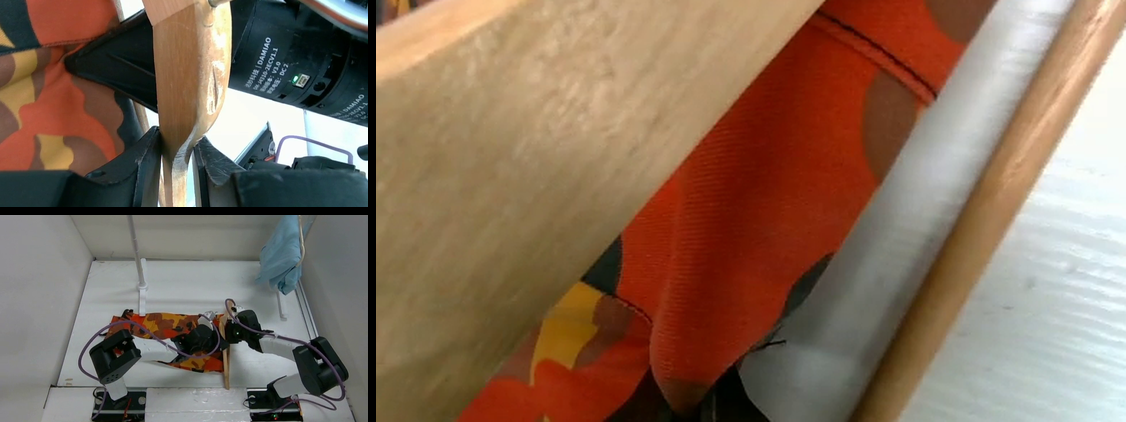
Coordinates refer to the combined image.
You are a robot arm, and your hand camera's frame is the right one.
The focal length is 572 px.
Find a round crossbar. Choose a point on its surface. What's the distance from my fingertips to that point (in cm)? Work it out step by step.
Where the fingertips would meet: at (698, 362), depth ≈ 14.9 cm
Round crossbar: at (1004, 198), depth ≈ 11.5 cm
Ahead = object depth − fingertip depth = 11.5 − 14.9 = -3.4 cm
Right of the fingertips ≈ 6.4 cm
Down from the fingertips ≈ -3.8 cm
Straight-line distance = √(ahead² + right² + down²) = √((-3.4)² + 6.4² + (-3.8)²) = 8.2 cm
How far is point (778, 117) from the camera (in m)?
0.103
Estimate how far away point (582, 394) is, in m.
0.160
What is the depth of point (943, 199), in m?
0.121
